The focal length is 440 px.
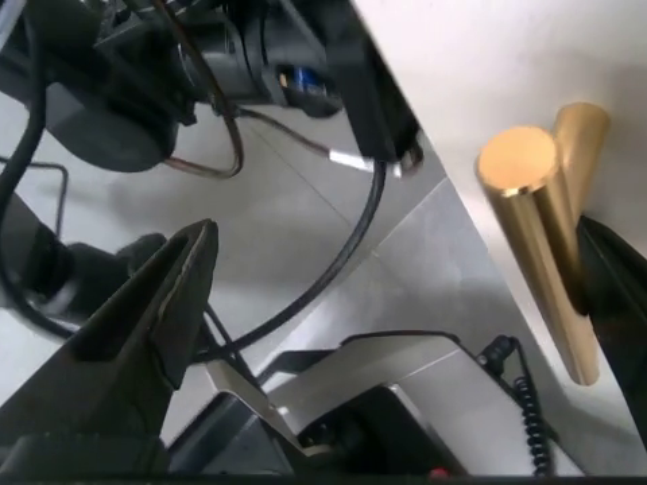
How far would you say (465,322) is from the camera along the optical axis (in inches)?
29.89

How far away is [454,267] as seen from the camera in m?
0.81

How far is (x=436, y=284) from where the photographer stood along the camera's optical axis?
0.82 meters

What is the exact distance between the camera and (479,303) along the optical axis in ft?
2.48

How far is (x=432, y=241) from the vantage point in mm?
860

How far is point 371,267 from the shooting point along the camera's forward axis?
0.93 m

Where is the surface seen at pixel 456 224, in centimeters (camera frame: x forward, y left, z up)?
(84.1, -25.9, 3.5)

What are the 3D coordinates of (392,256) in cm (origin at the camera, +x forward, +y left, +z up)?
(90.4, -14.5, -2.9)

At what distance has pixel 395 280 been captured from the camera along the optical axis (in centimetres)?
87.9

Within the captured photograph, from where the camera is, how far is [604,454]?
1.907ft

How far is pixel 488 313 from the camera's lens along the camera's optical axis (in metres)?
0.74
